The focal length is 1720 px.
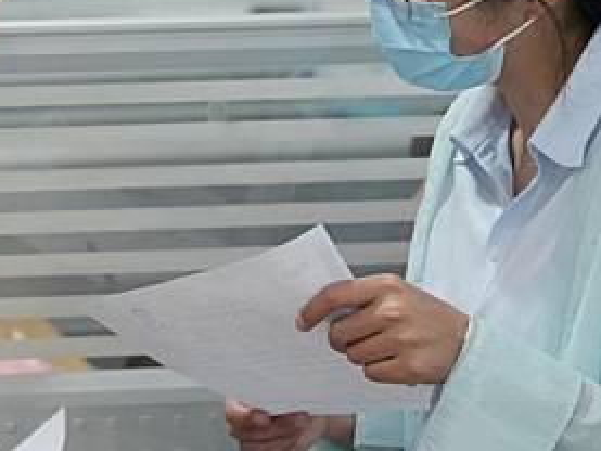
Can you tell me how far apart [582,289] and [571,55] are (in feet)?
0.87

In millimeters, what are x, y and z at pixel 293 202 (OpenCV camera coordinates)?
(-8, -28, 2147)

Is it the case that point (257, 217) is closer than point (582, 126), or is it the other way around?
point (582, 126)

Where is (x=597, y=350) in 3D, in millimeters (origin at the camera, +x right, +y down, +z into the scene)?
(275, 115, 1625)

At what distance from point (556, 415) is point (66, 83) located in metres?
0.86

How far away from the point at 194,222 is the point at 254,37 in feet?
0.80

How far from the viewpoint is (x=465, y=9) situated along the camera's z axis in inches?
67.8

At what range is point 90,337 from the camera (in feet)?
6.93

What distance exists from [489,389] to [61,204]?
29.6 inches

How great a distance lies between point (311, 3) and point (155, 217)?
8.45 ft

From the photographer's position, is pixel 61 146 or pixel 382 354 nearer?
pixel 382 354

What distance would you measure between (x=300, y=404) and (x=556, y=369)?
10.0 inches

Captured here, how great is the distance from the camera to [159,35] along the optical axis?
216cm

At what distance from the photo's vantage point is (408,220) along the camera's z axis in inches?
85.1

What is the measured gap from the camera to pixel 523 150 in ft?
6.05

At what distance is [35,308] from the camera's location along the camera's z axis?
2108mm

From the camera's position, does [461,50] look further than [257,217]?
No

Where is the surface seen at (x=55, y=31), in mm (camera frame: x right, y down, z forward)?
(-307, -243, 2144)

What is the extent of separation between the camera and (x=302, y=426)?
6.13ft

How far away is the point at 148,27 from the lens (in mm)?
2155

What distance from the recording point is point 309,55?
2154 millimetres
